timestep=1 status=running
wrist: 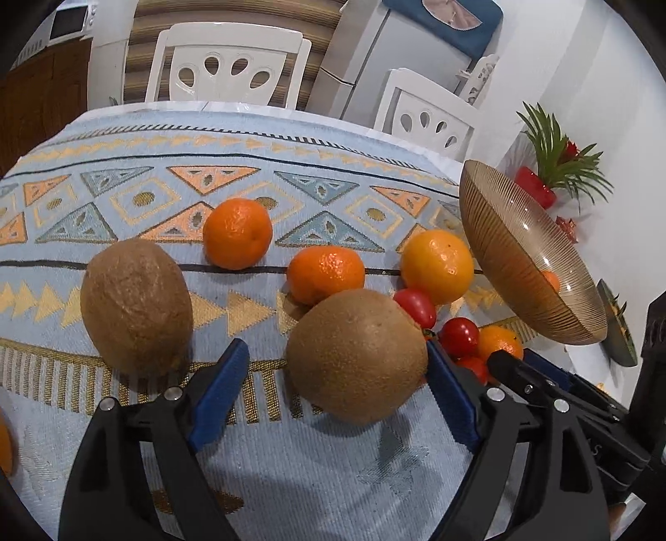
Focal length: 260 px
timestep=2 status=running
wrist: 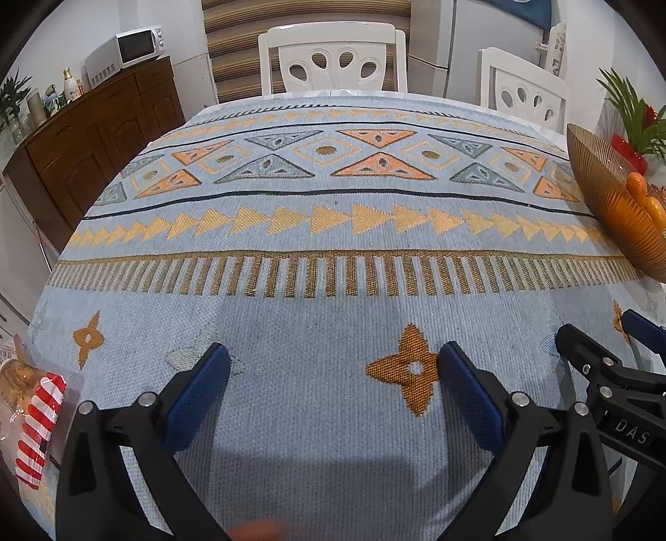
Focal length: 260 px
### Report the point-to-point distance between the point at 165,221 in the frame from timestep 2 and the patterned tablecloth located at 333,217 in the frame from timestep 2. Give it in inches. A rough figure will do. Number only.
5

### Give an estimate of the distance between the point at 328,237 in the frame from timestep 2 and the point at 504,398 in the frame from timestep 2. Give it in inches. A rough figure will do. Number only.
5

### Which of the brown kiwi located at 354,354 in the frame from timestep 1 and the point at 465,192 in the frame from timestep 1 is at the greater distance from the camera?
point at 465,192 in the frame from timestep 1

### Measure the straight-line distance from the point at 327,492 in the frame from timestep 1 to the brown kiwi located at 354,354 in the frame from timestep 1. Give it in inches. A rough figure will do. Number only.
3

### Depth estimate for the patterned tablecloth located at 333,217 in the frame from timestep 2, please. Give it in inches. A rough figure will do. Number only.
7

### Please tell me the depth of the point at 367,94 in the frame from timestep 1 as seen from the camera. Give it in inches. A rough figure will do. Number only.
35

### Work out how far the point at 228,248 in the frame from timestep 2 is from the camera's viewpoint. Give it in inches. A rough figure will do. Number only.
6

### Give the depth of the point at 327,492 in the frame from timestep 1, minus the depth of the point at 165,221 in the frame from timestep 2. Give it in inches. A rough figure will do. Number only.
-3

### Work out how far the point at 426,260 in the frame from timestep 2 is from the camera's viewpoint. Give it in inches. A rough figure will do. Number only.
6

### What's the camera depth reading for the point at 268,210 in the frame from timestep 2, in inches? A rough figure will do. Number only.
7

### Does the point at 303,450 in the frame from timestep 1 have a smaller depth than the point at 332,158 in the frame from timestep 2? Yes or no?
Yes.

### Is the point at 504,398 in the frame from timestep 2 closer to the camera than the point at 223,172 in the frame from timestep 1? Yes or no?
Yes.

